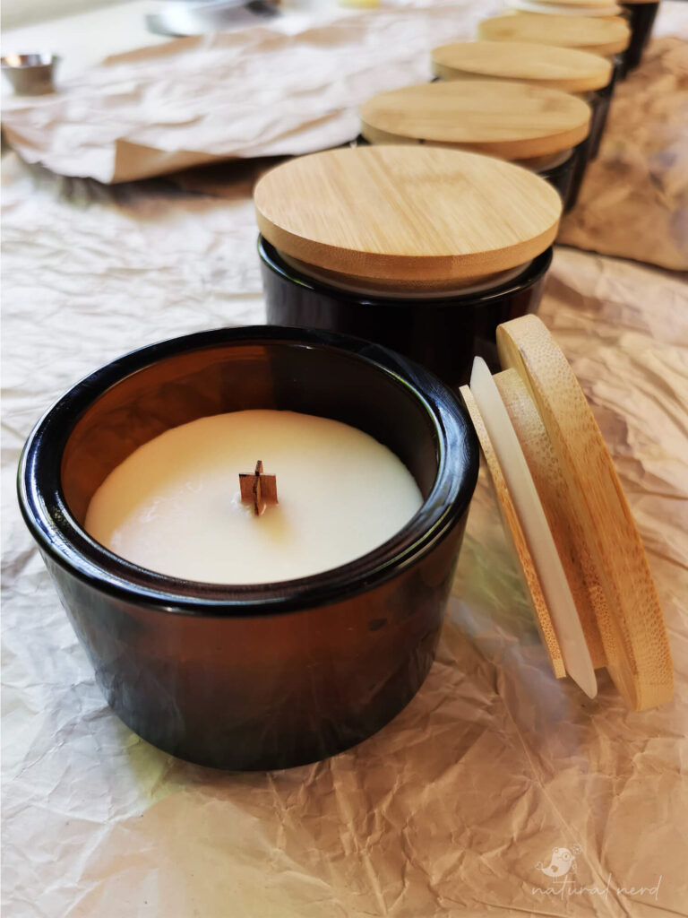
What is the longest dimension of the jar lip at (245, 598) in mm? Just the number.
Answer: 99
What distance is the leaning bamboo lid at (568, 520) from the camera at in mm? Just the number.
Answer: 243
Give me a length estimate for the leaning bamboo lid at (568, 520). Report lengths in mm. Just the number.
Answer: 93
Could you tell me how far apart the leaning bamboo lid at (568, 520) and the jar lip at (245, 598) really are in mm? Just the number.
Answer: 78
